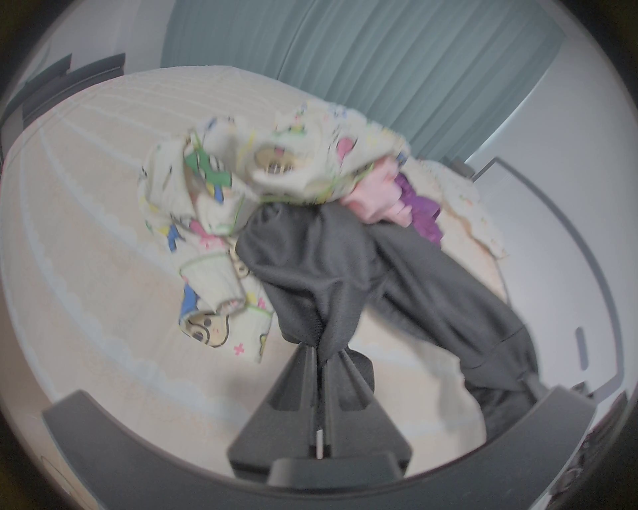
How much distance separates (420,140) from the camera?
1.159m

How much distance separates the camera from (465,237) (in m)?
0.537

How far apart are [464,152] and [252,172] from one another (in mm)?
1848

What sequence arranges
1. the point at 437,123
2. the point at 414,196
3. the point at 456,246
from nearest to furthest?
1. the point at 414,196
2. the point at 456,246
3. the point at 437,123

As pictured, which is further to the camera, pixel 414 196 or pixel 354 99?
pixel 354 99

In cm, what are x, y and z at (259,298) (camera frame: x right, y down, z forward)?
(-4.4, 3.4, 12.5)

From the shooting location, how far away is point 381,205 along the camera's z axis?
174mm

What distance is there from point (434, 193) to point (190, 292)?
850 mm

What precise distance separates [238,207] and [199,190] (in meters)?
0.033

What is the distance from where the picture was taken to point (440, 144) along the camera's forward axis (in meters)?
1.128

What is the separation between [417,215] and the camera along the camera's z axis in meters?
0.220

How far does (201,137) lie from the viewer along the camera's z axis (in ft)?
0.312

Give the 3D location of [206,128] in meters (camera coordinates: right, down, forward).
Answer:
(-0.081, -0.092, 0.094)

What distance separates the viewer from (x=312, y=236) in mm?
146

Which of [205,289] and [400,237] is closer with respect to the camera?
[205,289]

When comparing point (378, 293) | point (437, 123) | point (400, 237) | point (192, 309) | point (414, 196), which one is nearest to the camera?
point (192, 309)

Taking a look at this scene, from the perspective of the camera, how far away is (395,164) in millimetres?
189

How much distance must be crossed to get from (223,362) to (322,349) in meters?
0.072

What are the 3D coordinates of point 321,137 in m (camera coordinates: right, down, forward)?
(0.003, -0.103, 0.134)

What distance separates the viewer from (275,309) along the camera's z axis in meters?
0.122

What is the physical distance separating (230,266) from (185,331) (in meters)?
0.056

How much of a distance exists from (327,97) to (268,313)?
63.49 inches
